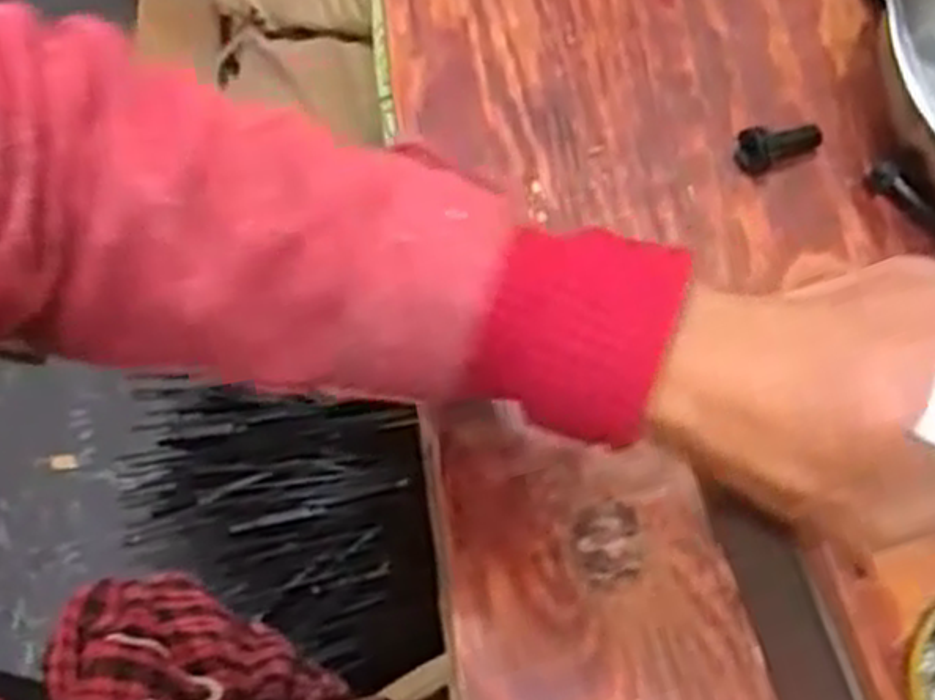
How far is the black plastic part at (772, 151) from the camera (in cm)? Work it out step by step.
Endpoints: (732, 158), (823, 139)
Real span ≈ 3.9 cm
Apparent span = √((823 − 732)² + (158 − 139)²) = 93 px
Focal length ≈ 1180 px
Depth = focal length × real span / apparent span = 1180 × 3.9 / 93 = 49.5 cm
